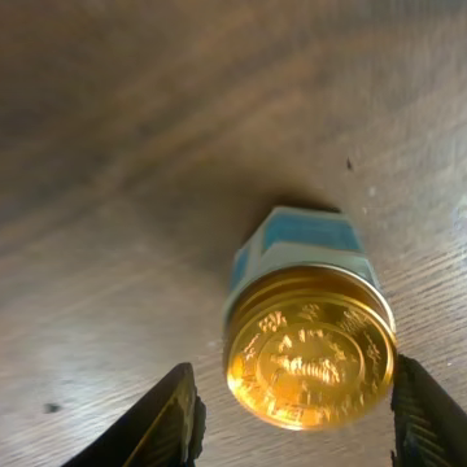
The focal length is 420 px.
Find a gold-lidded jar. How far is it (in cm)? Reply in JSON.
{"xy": [309, 322], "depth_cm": 8.4}
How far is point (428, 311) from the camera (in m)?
0.147
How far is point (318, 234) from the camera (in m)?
0.111
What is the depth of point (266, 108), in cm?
12.0
